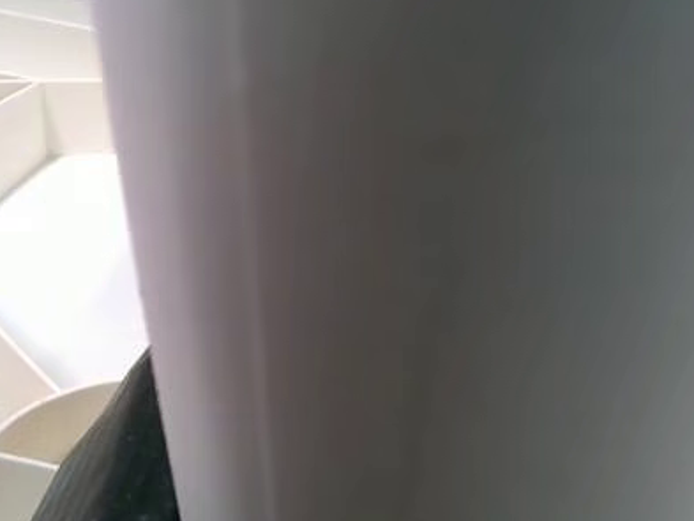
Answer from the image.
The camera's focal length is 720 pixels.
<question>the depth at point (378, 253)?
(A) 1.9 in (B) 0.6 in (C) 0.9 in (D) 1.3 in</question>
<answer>A</answer>
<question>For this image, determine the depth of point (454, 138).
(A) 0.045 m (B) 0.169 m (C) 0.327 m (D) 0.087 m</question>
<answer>A</answer>
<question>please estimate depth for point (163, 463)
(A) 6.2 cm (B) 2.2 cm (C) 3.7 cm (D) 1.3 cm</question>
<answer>A</answer>
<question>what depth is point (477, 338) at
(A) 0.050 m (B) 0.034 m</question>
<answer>A</answer>
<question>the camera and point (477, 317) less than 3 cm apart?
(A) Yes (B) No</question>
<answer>B</answer>
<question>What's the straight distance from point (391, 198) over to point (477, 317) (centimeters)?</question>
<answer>1.0 cm.</answer>
